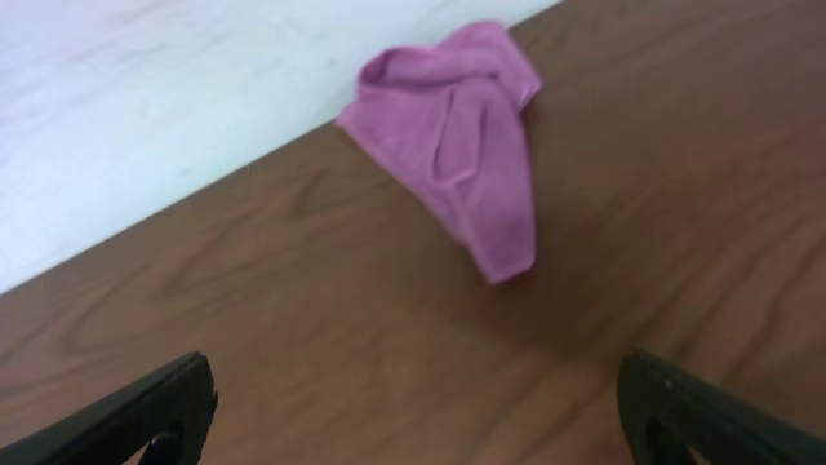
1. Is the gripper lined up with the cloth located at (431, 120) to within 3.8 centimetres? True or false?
true
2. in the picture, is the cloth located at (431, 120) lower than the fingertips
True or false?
false
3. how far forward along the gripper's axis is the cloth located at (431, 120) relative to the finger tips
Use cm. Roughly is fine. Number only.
28
